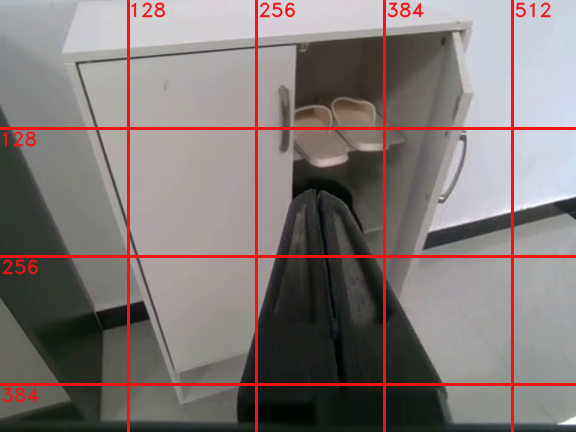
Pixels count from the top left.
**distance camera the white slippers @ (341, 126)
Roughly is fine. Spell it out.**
Seventy-six centimetres.

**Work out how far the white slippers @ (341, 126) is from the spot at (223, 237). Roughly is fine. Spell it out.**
Thirty-one centimetres.

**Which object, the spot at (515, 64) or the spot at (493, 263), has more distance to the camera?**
The spot at (493, 263).

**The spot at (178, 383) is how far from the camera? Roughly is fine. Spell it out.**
Ninety-two centimetres.

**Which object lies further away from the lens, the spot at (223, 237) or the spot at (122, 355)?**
The spot at (122, 355).

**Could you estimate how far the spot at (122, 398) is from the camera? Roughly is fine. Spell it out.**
Ninety-three centimetres.

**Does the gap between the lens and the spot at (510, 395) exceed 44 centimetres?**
Yes.

